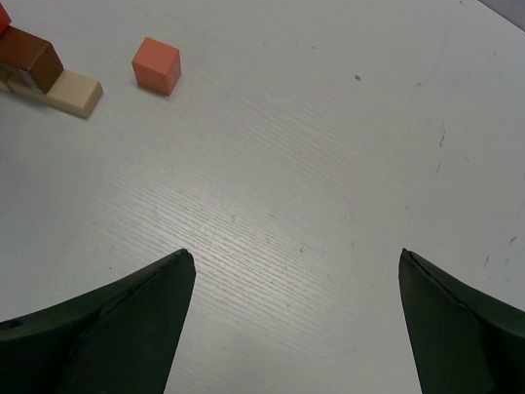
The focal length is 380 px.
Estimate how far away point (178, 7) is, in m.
0.37
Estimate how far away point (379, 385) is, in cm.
31.3
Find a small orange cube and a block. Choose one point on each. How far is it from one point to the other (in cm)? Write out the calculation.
Small orange cube: pixel (157, 64), depth ≈ 31.5 cm
Block: pixel (26, 55), depth ≈ 27.4 cm
Difference in the image plane ≈ 7.9 cm
Depth difference = 31.5 - 27.4 = 4.1 cm
Distance = sqrt(difference in the image plane^2 + depth difference^2) = sqrt(7.9^2 + 4.1^2) = 8.9 cm
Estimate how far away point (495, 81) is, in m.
0.46
